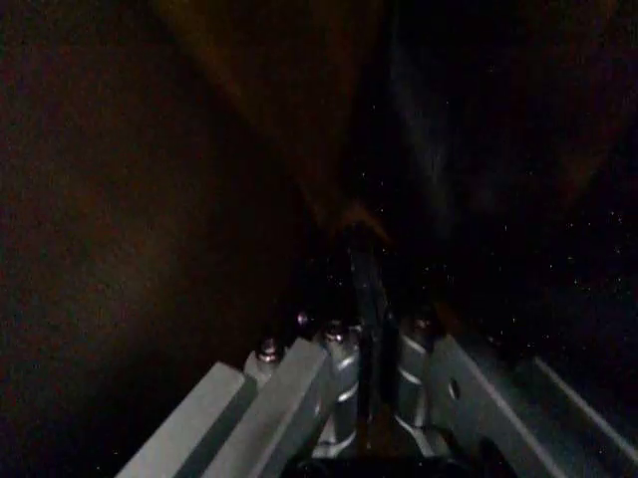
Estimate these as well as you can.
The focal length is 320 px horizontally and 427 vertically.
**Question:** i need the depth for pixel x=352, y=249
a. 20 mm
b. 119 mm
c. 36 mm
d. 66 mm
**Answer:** b. 119 mm

